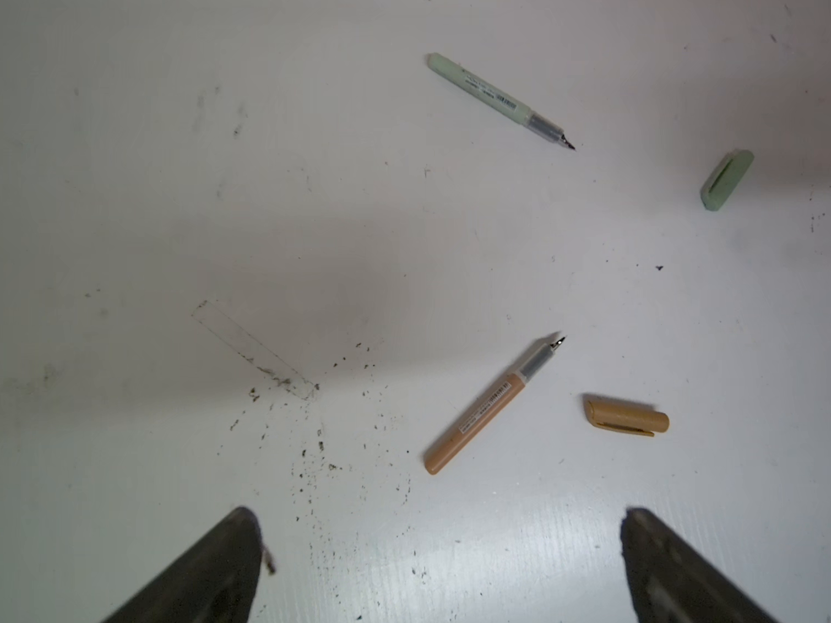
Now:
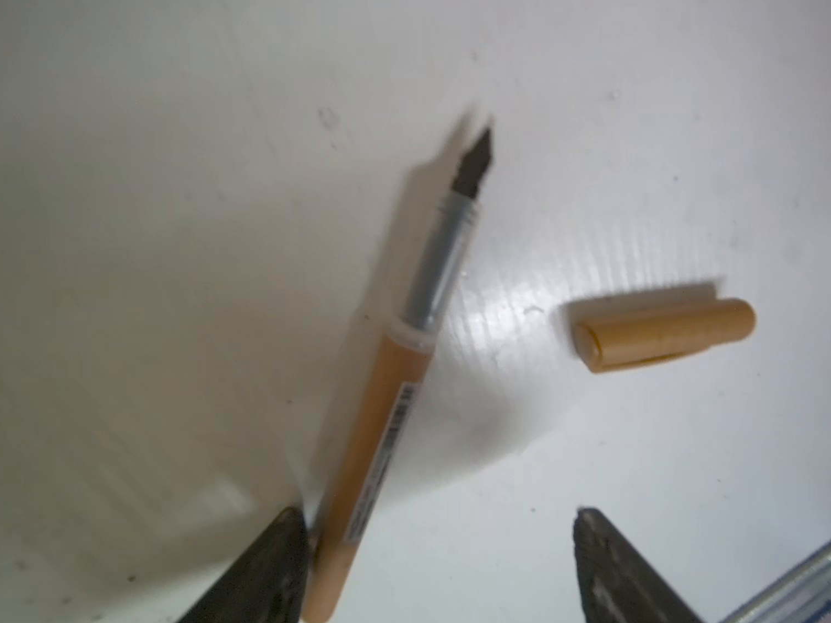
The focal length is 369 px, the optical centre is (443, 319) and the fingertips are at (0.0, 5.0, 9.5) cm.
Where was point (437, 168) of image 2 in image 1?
[544, 340]
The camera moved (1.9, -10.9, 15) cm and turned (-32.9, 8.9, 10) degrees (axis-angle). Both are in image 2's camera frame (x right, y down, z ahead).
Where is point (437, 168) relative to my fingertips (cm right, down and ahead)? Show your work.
Same point in image 1: (544, 340)
Lens distortion: small, but non-square pixels can throw off triangulation
Depth ≈ 7.5 cm
Right of the camera ≈ -0.1 cm
Down from the camera ≈ -2.9 cm
From the fingertips = (right, down, depth) − fingertips = (-0.1, -2.9, 7.5) − (0.0, 5.0, 9.5) = (-0.1, -7.9, -2.0) cm
Would the fingertips close on that exact spot? no
